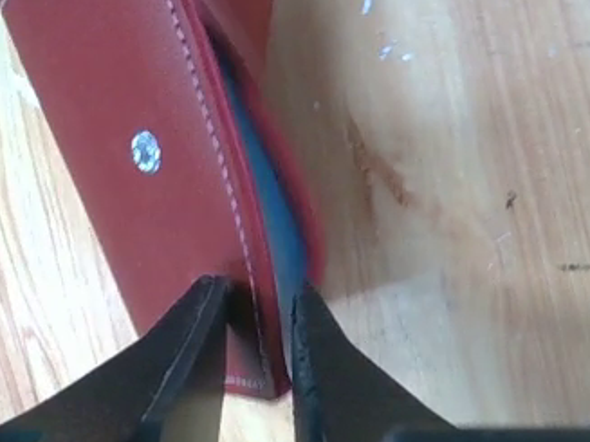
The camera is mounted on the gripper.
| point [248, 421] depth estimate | 8.2 in |
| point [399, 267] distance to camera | 7.0 in |
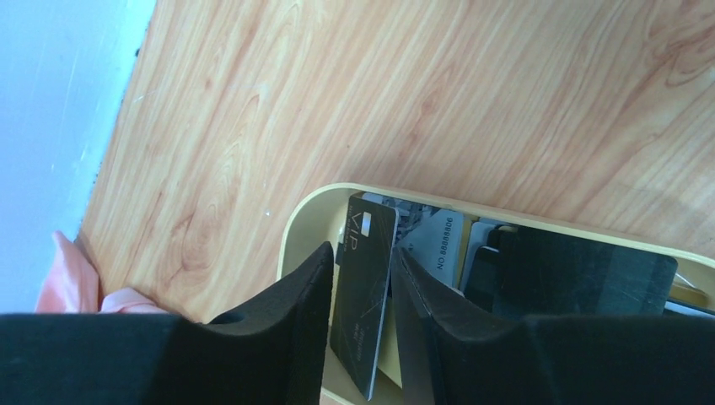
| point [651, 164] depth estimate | 5.7 in |
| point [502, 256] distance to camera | 6.1 in |
